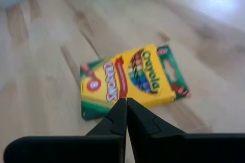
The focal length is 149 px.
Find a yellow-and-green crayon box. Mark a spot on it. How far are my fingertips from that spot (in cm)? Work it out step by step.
Where the fingertips would meet: pixel (128, 105), depth ≈ 10.9 cm
Yellow-and-green crayon box: pixel (131, 81), depth ≈ 16.1 cm
Ahead = object depth - fingertip depth = 16.1 - 10.9 = 5.2 cm
Right of the fingertips ≈ 0.9 cm
Down from the fingertips ≈ -1.8 cm
Distance = √(ahead² + right² + down²) = √(5.2² + 0.9² + (-1.8)²) = 5.6 cm
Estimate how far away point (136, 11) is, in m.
0.230
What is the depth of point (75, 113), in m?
0.176
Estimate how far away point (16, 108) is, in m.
0.208
